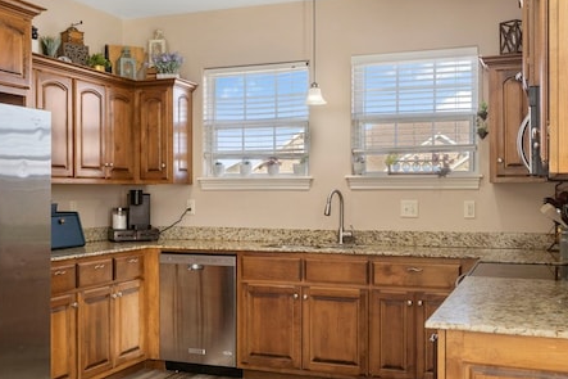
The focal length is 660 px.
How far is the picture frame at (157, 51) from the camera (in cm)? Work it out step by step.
Endpoints: (152, 38), (152, 65)
Actual size ≈ 20.3 cm
Size in the image = 65 - 38 = 27 px
Depth = focal length × actual size / size in the image = 660 × 20.3 / 27 = 496.2 cm
